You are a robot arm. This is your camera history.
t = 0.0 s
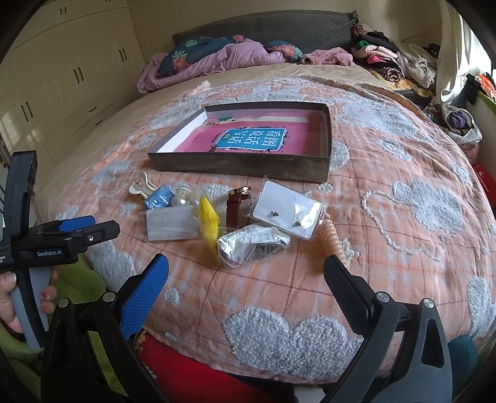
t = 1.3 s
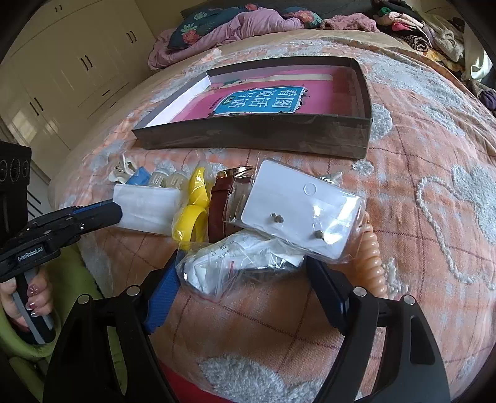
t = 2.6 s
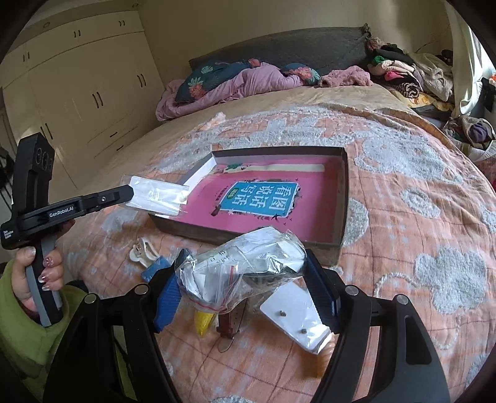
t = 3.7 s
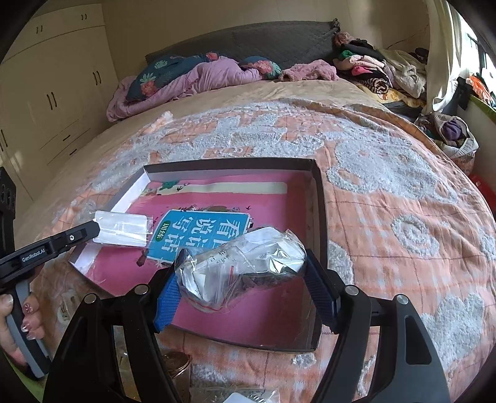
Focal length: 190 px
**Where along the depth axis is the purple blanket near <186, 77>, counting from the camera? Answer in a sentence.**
From the viewpoint of this photo, the purple blanket near <186, 77> is 1160 millimeters away.

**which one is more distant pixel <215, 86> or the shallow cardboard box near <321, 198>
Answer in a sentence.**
When pixel <215, 86> and the shallow cardboard box near <321, 198> are compared by camera distance, the farther is pixel <215, 86>.

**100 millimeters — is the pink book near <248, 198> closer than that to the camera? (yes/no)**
no

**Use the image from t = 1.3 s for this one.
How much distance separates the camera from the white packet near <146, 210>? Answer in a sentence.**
Relative to the camera, the white packet near <146, 210> sits at a depth of 146 millimeters.

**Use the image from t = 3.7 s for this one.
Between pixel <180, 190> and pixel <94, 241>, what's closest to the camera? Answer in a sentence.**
Comparing pixel <180, 190> with pixel <94, 241>, the nearer to the camera is pixel <94, 241>.

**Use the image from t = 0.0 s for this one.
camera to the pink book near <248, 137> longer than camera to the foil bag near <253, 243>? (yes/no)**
yes

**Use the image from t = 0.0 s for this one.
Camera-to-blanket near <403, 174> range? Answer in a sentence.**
From the lens, the blanket near <403, 174> is about 218 millimeters away.

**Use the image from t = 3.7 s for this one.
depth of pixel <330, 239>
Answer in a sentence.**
From the lens, pixel <330, 239> is about 188 millimeters away.

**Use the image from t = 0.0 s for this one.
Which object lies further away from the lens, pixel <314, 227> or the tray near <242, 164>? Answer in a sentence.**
Ranking pixel <314, 227> and the tray near <242, 164> by depth, the farther comes out as the tray near <242, 164>.

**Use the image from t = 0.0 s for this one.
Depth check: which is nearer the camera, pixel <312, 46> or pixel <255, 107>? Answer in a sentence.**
Out of pixel <312, 46> and pixel <255, 107>, closest to the camera is pixel <255, 107>.

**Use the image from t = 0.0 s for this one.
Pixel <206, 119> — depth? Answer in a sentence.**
Pixel <206, 119> has a depth from the camera of 460 millimeters.

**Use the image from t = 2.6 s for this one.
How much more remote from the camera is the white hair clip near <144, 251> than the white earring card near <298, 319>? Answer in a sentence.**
The white hair clip near <144, 251> is farther from the camera than the white earring card near <298, 319> by 111 millimeters.

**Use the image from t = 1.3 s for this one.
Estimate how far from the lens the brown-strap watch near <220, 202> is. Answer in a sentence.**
Looking through the camera, the brown-strap watch near <220, 202> is about 133 millimeters away.

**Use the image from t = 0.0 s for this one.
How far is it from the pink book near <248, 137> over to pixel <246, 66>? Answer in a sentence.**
The vector from the pink book near <248, 137> to pixel <246, 66> has a length of 1343 millimeters.

